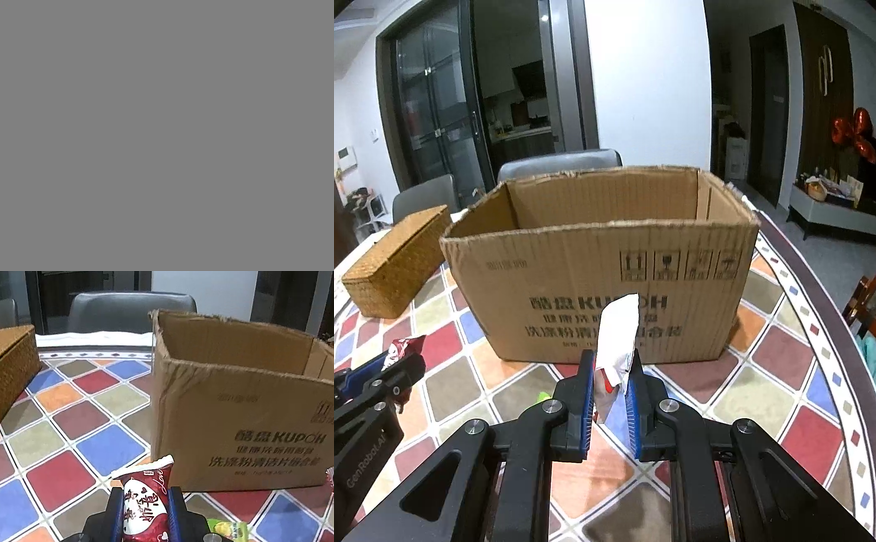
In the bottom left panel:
[request] Is the point at (147, 526) more than 20 centimetres from where the picture was taken?
[reply] Nope
[request] How far into the scene is the dark red snack packet at (147, 512), counting from the camera? Round it. Say it as you would aloud.
[reply] Ten centimetres
[request] Tell me the distance from the viewpoint to the checkered tablecloth at (10, 508). Round it. Say it as you would aloud.
[reply] Twenty-one centimetres
[request] Which is nearer in depth, the point at (41, 393) or the open cardboard box at (259, 417)?
[reply] The open cardboard box at (259, 417)
[request] Next: depth of the point at (16, 276) minus depth of the point at (136, 287). Round it. Say it as you would aloud.
[reply] Ninety centimetres
[request] Could you tell me how far apart the dark red snack packet at (147, 512) and the checkered tablecloth at (10, 508) really are? Round it. Say it as you would aloud.
[reply] Twenty centimetres
